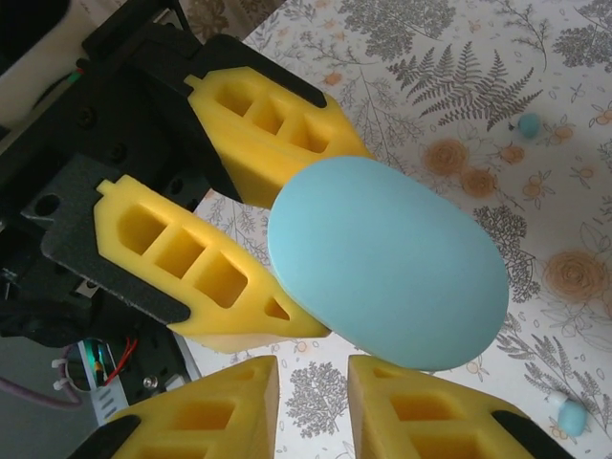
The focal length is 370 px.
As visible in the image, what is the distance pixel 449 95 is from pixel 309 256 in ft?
1.176

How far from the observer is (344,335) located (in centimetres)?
8.6

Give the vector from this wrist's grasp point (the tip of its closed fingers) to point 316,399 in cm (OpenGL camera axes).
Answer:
(0.5, -11.1, -22.8)

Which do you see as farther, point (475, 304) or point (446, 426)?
point (475, 304)

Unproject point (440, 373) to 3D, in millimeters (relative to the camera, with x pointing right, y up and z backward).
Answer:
(104, -114, -294)

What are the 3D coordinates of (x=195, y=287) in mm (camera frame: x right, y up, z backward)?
(-26, -14, -87)

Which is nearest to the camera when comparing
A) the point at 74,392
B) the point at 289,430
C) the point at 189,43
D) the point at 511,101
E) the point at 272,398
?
the point at 272,398

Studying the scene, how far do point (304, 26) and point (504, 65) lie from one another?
266 mm

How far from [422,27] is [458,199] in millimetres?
223

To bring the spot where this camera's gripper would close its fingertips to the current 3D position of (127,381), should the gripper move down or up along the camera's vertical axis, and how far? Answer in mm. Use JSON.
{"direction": "down", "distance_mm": 124}

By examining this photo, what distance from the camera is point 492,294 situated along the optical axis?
8.5 cm

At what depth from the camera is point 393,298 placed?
8.2 centimetres

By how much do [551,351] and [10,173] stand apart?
326mm

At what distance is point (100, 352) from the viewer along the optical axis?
431 millimetres

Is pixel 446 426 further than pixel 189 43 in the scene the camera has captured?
No

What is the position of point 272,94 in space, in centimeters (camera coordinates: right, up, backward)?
(-1.1, 3.9, -10.7)

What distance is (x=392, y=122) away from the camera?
39.3 centimetres

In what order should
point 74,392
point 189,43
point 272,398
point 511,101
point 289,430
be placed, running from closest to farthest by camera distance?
point 272,398, point 189,43, point 289,430, point 511,101, point 74,392

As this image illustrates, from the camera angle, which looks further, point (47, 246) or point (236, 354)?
point (236, 354)

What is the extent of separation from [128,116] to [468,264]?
4.15 inches

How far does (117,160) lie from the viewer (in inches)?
4.56

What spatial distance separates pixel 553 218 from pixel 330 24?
0.360 meters

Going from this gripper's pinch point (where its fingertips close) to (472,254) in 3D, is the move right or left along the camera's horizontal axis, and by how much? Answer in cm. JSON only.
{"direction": "right", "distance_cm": 3.6}

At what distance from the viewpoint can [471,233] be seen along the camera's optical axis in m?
0.087

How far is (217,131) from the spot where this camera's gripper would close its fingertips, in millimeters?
70

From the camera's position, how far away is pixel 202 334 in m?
0.085

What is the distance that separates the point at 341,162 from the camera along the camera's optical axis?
9.0 centimetres
